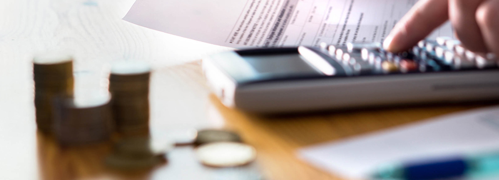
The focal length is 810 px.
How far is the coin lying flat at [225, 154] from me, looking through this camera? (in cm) 32 centimetres
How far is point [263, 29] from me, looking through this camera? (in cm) 55 centimetres
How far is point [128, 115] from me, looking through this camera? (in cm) 36 centimetres
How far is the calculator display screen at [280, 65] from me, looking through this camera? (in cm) 40 centimetres
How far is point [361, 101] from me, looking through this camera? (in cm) 37 centimetres
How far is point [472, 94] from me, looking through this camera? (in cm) 38 centimetres
